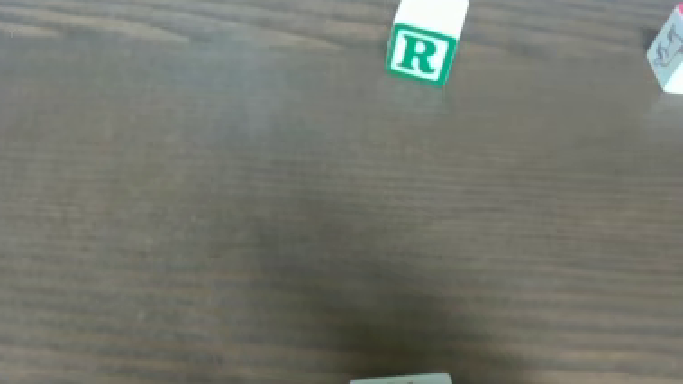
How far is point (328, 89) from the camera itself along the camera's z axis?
27.6 centimetres

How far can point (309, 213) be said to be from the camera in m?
0.232

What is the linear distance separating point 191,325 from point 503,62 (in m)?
0.200

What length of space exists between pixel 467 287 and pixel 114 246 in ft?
0.437

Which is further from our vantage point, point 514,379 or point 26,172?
point 26,172

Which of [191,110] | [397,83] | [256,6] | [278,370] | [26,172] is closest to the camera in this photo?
[278,370]

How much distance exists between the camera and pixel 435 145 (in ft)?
0.856

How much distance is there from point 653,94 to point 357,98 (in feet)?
0.489

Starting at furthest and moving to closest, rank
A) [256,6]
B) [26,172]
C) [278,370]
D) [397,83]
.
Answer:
[256,6] > [397,83] > [26,172] > [278,370]

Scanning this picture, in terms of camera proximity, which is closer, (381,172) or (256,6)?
(381,172)

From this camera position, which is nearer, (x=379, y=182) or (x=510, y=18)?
(x=379, y=182)

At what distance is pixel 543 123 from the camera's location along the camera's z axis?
275 millimetres

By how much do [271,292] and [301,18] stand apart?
0.157 m

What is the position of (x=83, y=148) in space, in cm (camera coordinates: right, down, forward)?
(-10.6, -1.8, 24.1)

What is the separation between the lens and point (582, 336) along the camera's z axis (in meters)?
0.211

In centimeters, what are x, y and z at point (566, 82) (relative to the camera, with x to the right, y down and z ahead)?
(11.1, -5.4, 29.5)

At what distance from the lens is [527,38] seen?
12.31 inches

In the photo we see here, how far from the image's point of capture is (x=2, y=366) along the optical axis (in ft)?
0.604

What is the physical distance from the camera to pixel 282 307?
0.679ft

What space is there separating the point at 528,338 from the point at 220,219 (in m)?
0.124

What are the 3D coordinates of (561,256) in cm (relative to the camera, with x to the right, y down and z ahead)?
(8.7, 2.6, 23.1)

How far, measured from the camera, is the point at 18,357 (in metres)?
0.187

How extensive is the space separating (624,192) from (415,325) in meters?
0.117
